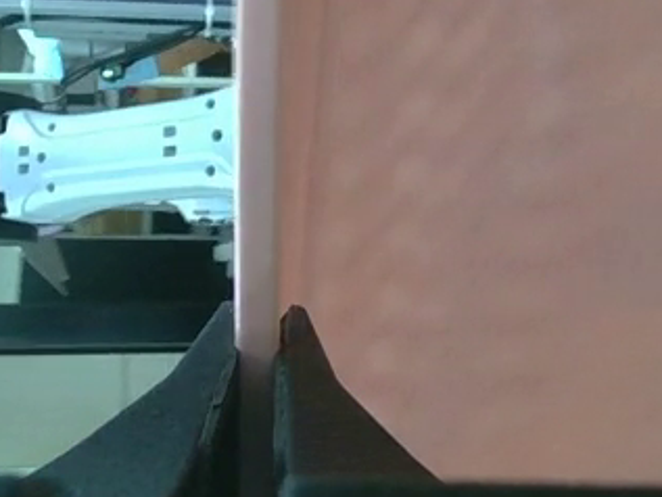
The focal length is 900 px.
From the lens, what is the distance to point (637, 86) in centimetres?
20.4

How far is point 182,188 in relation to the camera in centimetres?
47.0

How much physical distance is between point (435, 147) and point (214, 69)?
0.557 m

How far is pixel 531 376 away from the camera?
22.5 cm

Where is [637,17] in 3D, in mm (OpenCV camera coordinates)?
(68, -51, 198)

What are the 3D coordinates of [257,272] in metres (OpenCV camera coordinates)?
(-0.010, 0.003, 0.127)

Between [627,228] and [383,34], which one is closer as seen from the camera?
[383,34]

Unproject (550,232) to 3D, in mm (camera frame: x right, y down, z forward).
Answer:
(51, -4, 212)

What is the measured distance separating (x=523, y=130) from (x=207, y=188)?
28.5 cm

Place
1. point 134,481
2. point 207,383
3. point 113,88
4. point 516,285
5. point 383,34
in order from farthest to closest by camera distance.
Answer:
point 113,88 > point 516,285 > point 383,34 > point 207,383 > point 134,481

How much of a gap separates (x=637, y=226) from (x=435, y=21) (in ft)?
0.236

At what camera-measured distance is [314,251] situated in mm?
200

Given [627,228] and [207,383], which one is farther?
[627,228]

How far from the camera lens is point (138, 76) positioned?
711mm

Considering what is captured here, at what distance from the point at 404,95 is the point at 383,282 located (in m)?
0.043

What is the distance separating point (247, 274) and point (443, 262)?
0.298 feet

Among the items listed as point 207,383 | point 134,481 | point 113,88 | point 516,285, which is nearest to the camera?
point 134,481

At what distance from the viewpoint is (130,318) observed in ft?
10.790

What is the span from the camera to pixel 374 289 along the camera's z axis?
20.7cm

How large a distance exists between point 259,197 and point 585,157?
11.0cm

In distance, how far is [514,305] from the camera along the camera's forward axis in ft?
0.713

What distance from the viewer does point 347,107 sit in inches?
7.54
